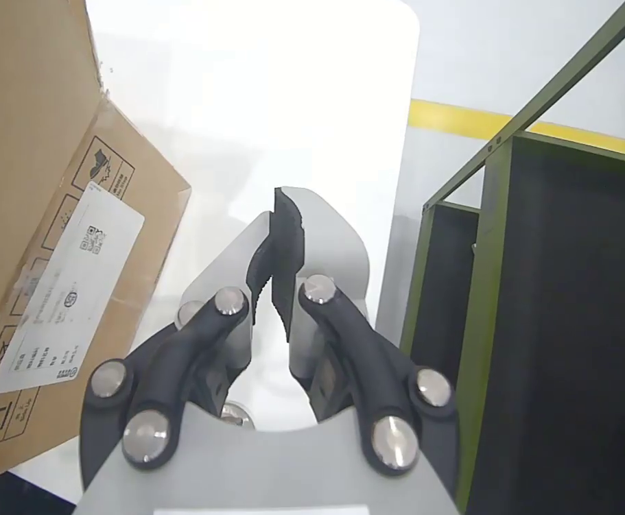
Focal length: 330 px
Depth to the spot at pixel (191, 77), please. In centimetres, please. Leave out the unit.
35.1
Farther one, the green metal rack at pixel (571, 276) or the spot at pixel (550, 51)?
spot at pixel (550, 51)
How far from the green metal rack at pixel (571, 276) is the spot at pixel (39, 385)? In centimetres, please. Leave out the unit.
63.3
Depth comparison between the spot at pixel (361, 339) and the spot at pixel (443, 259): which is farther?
spot at pixel (443, 259)
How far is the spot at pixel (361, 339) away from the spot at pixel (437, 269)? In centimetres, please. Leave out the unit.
74.8
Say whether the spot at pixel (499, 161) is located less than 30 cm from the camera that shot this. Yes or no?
No
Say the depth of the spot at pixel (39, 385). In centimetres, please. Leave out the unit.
19.2
